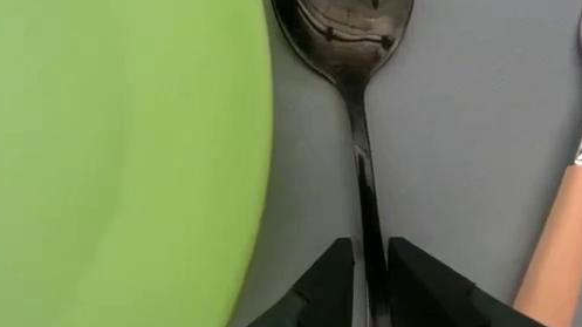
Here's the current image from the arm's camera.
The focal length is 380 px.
Input: Which image direction, right or left, takes a centred tool toward the orange-handled fork at (576,203)?
Output: right
Input: Copying the photo's arrangement of the dark spoon at (344,27) and the orange-handled fork at (576,203) onto a shelf, which side would the dark spoon at (344,27) occupy, left or right?
Output: left
Input: If a scanner read this picture from top to bottom, which of the orange-handled fork at (576,203) or the dark spoon at (344,27) would get scanned first?
Output: the dark spoon
